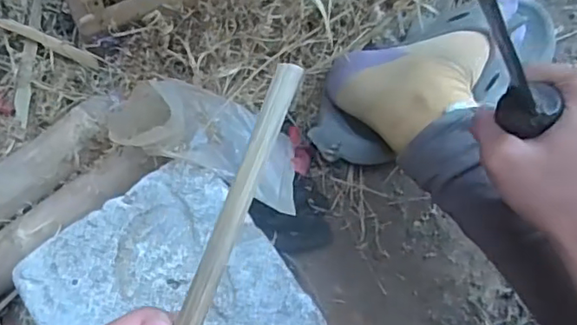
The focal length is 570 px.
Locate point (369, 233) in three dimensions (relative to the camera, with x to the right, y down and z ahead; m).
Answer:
(0.081, 0.072, 0.601)

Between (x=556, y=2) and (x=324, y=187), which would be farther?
(x=556, y=2)

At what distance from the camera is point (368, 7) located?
58.7 cm

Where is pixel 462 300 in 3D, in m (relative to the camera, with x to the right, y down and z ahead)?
(0.173, 0.138, 0.604)

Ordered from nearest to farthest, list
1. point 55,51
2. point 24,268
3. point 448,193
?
point 24,268
point 448,193
point 55,51

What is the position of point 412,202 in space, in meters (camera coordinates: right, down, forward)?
(0.127, 0.042, 0.616)

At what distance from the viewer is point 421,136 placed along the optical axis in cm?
50.8

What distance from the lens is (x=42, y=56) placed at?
1.806 feet

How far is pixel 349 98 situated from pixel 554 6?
1.151 ft

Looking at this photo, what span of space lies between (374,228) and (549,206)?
0.28 meters

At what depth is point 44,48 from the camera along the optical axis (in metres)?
0.56

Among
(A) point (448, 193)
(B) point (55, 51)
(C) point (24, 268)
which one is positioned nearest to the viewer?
(C) point (24, 268)

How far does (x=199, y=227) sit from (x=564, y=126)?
280mm

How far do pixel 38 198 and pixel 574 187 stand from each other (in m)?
0.43

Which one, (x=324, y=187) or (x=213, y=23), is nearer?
(x=213, y=23)

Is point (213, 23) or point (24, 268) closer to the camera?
point (24, 268)

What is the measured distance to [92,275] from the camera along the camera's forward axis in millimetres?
454

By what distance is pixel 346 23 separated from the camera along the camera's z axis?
1.890ft

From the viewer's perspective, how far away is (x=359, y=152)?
1.901ft

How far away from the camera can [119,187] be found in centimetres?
52.2

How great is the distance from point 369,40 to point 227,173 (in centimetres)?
21.9

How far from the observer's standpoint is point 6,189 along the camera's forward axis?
500 mm

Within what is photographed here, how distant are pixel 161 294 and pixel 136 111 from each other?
15.9 centimetres
